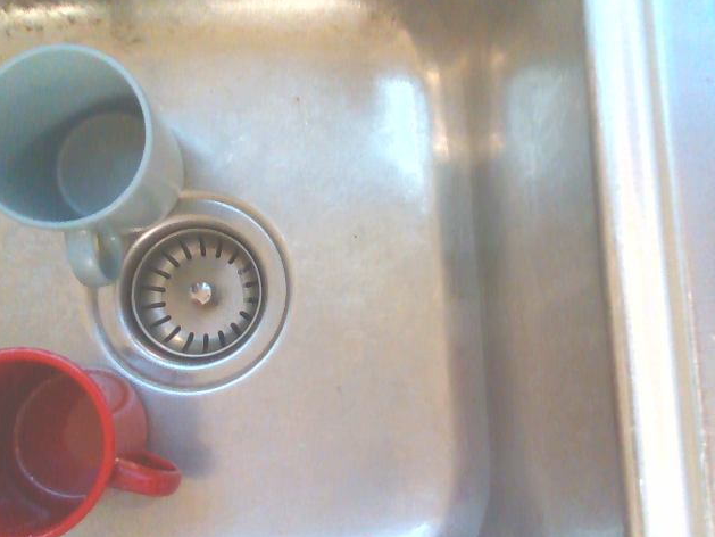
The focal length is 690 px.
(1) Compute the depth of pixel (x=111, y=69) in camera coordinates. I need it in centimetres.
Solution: Around 33.5 centimetres
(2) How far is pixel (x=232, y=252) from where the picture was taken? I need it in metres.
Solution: Around 0.419 metres
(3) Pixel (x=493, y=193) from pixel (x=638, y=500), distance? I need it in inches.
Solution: Around 7.7 inches
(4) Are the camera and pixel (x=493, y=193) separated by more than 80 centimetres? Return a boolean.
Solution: False
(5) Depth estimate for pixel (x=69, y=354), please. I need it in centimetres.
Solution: Around 40.5 centimetres
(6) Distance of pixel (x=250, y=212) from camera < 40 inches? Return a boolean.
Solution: True
